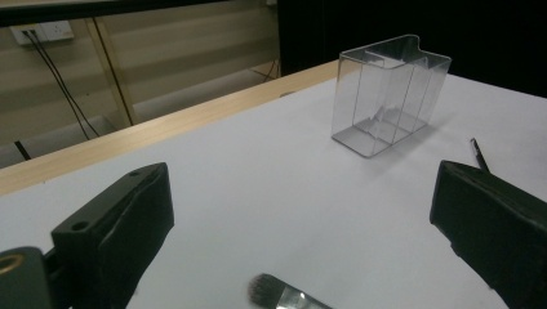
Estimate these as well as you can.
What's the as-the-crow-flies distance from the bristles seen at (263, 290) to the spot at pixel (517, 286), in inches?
5.8 in
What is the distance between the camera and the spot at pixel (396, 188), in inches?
10.4 in
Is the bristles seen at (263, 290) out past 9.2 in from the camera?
no
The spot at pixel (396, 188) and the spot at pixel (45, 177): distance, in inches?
15.0 in
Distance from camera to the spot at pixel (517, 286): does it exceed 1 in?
yes
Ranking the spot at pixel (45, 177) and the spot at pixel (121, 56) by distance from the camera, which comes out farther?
the spot at pixel (121, 56)
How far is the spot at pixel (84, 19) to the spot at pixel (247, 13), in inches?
31.2 in
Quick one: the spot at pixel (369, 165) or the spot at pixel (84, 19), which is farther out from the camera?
the spot at pixel (84, 19)
